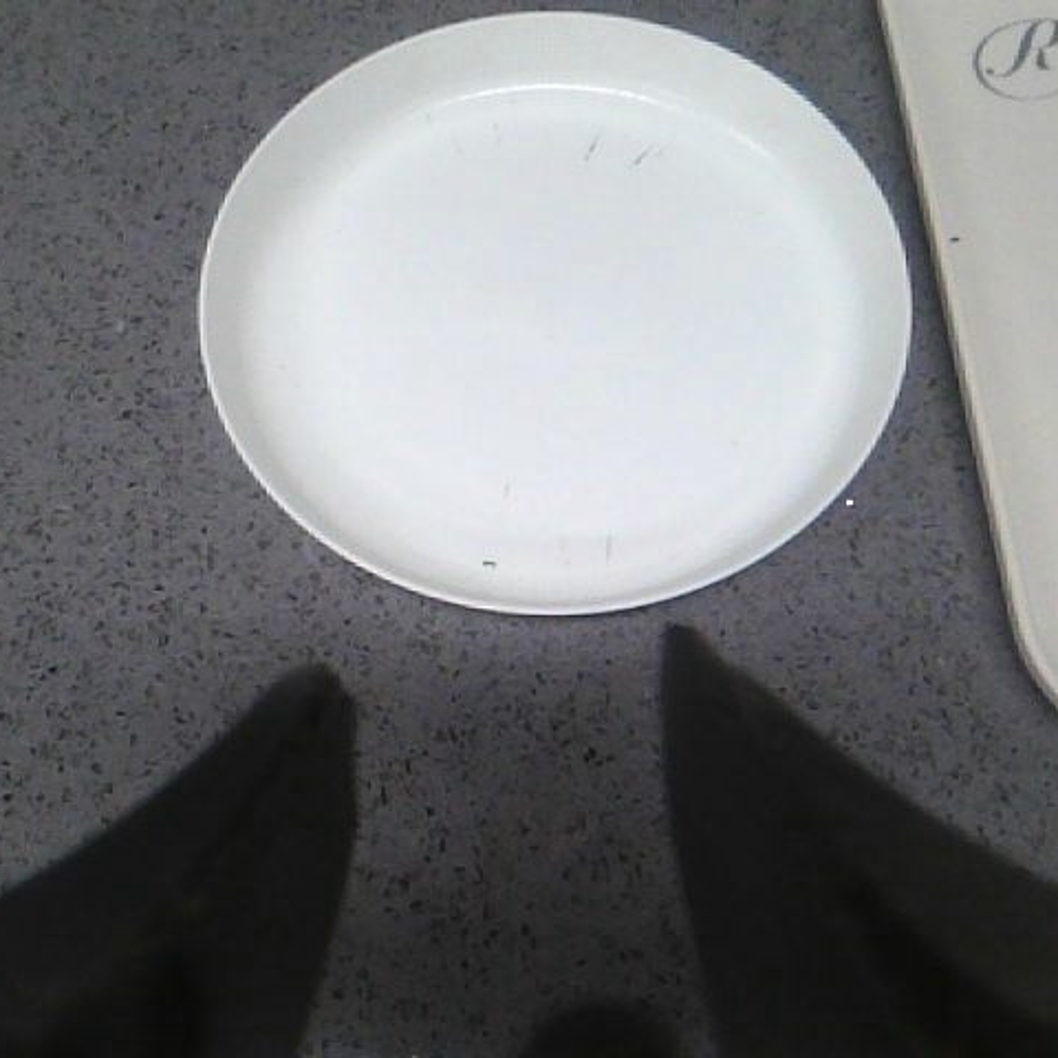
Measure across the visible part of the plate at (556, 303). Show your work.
Actual span ≈ 18.2 cm
Opposite edges: (201, 314), (909, 314)
Span in the image = 909 - 201 = 708 px
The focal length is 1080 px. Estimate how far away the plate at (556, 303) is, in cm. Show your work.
Distance from the camera = focal length × actual span / span in the image = 1080 × 18.2 / 708 = 27.8 cm
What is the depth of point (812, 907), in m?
0.082
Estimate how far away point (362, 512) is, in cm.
27.0
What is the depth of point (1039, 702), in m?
0.252
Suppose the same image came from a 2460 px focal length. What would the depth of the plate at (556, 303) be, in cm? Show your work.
Distance from the camera = focal length × actual span / span in the image = 2460 × 18.2 / 708 = 63.2 cm
